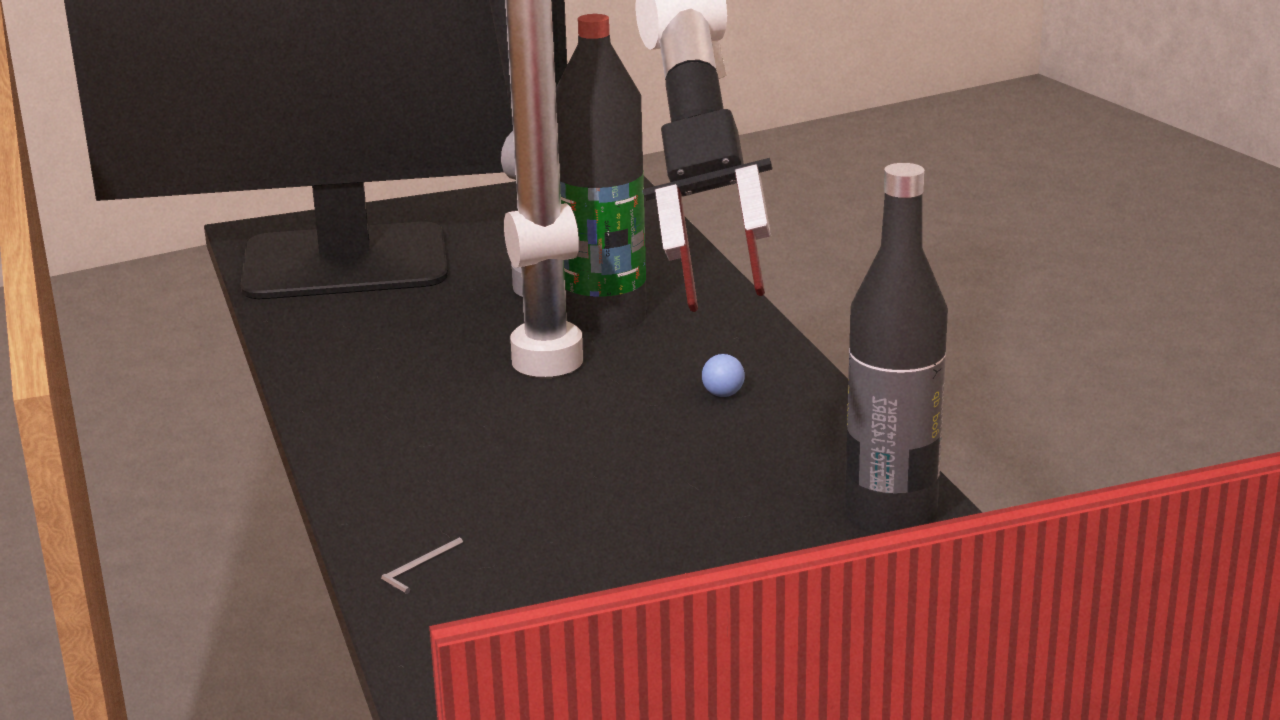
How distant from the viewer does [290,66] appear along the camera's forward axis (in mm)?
1963

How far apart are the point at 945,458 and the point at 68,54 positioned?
220.8 cm

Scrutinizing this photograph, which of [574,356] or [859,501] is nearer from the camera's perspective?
[859,501]

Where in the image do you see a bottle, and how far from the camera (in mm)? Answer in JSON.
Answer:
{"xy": [896, 372], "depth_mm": 1461}

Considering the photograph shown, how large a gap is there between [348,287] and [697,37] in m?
0.677

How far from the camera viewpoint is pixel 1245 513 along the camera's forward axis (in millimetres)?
1096

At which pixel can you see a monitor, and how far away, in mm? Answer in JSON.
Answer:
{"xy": [297, 118], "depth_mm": 1988}

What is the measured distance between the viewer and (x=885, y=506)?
1.514m

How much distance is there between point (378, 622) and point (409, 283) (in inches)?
25.03

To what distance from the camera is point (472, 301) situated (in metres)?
1.968

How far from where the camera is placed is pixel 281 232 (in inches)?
83.83

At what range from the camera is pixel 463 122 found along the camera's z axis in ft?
6.609

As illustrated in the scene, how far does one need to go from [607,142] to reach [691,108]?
411mm

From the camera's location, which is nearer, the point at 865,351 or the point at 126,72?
the point at 865,351

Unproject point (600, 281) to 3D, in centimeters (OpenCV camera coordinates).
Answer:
(-3.9, -7.8, 186.5)

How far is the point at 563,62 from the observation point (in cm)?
200.1

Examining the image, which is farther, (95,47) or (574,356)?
(95,47)

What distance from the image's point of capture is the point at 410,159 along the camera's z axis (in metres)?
2.024

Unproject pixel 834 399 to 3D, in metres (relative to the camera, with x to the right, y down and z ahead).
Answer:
(0.181, 0.037, 1.746)
